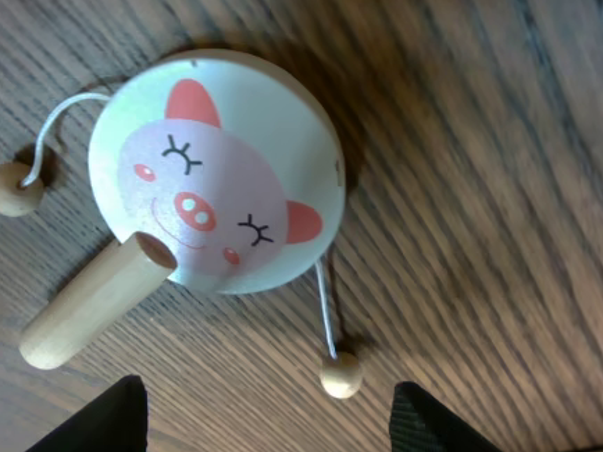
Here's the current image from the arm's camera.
the small pig-face rattle drum at (216, 159) fingertip range: 5.1 centimeters
